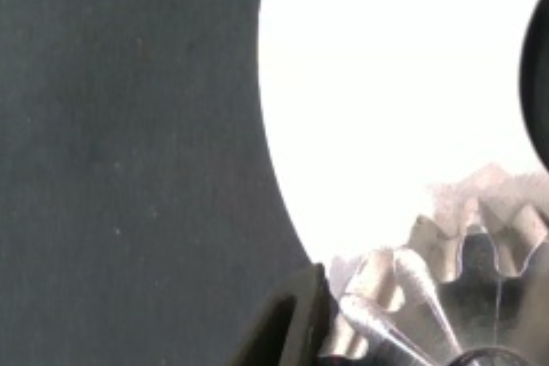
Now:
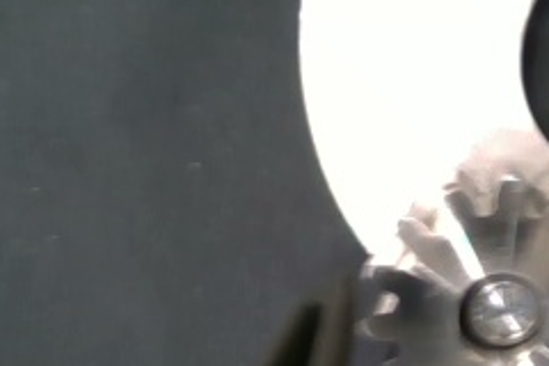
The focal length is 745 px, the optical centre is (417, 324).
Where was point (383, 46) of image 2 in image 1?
[352, 47]
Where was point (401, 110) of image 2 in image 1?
[372, 127]
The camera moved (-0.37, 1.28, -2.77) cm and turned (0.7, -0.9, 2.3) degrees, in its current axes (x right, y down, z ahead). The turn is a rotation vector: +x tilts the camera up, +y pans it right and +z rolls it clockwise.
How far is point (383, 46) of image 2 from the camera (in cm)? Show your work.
Match in image 1: (352, 47)
Lens distortion: small
Corrected for the turn = (352, 47) rotated by (-0.7, 0.9, -2.3) degrees = (353, 60)
Shift in x = 353 - 383 = -30 px
Pixels from centre = 353 - 417 = -64 px
Depth = (focal length * move right - pixels from centre * move ahead) / shift = (745 * (-0.37) - (-64) * (-2.77)) / (-30) = (-275.65 - 177.28) / (-30) = -452.93 / (-30) = 15.1 cm
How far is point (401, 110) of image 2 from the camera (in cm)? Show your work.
Match in image 1: (372, 127)
Lens distortion: small
Corrected for the turn = (372, 127) rotated by (-0.7, 0.9, -2.3) degrees = (376, 139)
Shift in y = 139 - 110 = 29 px
Pixels from centre = 139 - 324 = -185 px
Depth = (focal length * move down - pixels from centre * move ahead) / shift = (745 * 1.28 - (-185) * (-2.77)) / 29 = (953.6 - 512.45) / 29 = 441.15 / 29 = 15.2 cm
